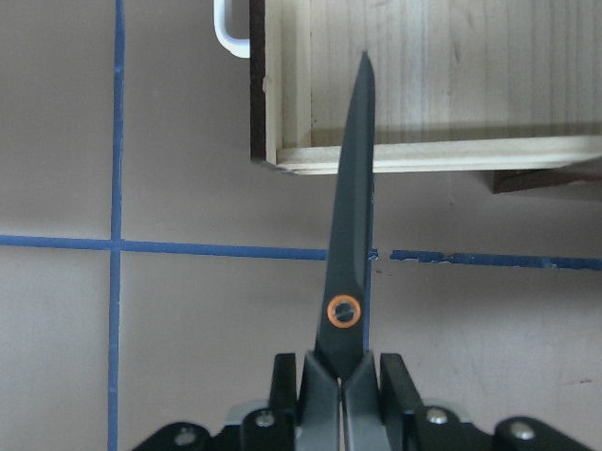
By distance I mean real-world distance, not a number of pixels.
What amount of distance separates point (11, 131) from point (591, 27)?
1.615 ft

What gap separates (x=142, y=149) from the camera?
0.420 m

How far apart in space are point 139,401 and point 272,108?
33.0cm

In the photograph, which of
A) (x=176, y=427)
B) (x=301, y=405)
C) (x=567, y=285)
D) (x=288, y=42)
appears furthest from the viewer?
(x=567, y=285)

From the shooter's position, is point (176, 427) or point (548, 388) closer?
point (176, 427)

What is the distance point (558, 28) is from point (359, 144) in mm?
199

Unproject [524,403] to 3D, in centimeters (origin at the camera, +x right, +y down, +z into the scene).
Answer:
(19.8, 15.7, 38.6)

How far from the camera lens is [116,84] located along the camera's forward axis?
42.1cm

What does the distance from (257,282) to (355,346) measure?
26.9 centimetres

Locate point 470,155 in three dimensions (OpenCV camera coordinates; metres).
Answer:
(0.092, -0.038, 0.237)

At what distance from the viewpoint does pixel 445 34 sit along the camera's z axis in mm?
278

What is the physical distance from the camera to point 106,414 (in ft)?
1.402

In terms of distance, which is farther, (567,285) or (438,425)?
(567,285)

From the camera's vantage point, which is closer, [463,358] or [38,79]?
[463,358]

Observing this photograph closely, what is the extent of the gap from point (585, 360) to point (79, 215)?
1.580 feet

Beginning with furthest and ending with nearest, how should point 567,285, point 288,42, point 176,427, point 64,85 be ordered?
1. point 64,85
2. point 567,285
3. point 288,42
4. point 176,427

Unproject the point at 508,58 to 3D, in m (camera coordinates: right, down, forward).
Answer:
(0.129, -0.104, 0.272)

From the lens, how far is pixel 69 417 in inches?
16.98

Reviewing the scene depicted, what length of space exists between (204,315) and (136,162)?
159 millimetres

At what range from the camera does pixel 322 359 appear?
14.7 cm

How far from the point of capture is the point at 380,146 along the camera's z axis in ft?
0.807

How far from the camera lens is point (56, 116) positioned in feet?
1.406

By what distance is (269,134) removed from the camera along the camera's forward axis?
0.237 meters
